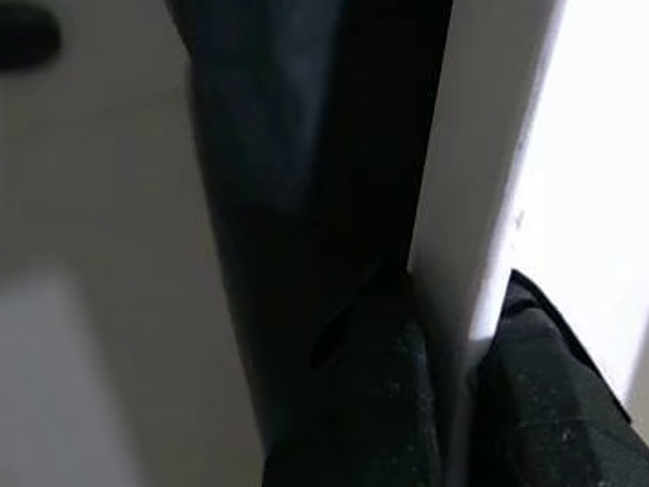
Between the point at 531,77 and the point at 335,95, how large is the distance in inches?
1.54

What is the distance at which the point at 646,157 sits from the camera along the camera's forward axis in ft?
0.450

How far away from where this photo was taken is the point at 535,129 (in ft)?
0.215

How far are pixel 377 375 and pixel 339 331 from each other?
1.0 centimetres

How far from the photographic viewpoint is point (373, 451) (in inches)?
2.45

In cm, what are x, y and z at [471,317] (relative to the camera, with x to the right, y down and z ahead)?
(1.5, 0.8, 7.5)

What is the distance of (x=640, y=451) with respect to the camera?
0.067 meters

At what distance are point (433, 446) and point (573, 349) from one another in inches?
0.86

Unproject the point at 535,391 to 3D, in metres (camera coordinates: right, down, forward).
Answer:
(0.020, 0.014, 0.069)

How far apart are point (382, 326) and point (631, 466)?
27mm

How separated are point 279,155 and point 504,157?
4.0cm

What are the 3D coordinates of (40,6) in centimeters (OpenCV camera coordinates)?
(-23.2, -19.5, 60.5)

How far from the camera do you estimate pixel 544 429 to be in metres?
0.065

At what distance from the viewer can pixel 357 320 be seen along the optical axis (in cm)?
7.6

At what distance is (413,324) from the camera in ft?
0.251

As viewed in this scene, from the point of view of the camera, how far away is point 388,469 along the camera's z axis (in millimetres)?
61

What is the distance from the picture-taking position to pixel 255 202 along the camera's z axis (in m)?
0.103
